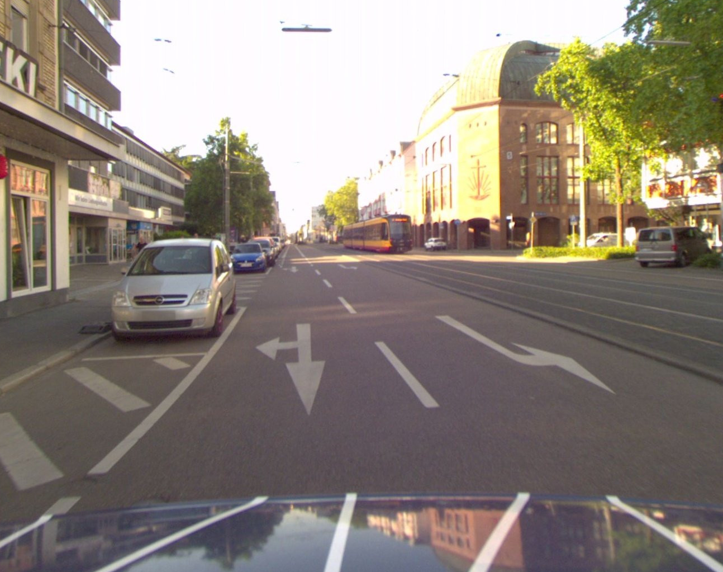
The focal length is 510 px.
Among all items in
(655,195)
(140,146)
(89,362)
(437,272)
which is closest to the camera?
(89,362)

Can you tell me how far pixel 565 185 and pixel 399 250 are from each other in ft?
82.0

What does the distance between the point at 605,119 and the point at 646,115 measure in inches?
99.1

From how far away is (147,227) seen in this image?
3626 cm

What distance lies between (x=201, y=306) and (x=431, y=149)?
6577 centimetres

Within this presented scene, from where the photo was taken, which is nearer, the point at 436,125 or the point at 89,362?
the point at 89,362

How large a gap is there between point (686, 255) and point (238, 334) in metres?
23.1

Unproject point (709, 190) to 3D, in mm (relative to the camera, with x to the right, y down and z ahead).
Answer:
(22208, -6132, 32480)

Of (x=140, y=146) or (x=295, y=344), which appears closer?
(x=295, y=344)

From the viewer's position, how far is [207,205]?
184ft

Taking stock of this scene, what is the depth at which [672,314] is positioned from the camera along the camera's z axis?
9882 mm

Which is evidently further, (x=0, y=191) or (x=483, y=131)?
(x=483, y=131)

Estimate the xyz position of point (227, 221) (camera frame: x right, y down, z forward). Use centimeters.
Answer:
(-1391, -679, 5201)

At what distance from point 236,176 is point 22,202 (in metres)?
44.8

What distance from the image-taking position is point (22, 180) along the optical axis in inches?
458

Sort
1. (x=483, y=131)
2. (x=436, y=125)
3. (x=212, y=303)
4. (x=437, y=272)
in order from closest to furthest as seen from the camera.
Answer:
(x=212, y=303), (x=437, y=272), (x=483, y=131), (x=436, y=125)

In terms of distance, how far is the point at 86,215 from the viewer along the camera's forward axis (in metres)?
26.8

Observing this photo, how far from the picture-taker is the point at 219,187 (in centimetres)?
5220

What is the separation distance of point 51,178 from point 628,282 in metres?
17.7

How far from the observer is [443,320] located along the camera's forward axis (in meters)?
10.0

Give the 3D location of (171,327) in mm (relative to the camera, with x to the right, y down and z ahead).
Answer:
(-2787, 587, 7515)

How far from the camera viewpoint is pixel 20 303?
10550 millimetres

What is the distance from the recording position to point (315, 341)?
332 inches
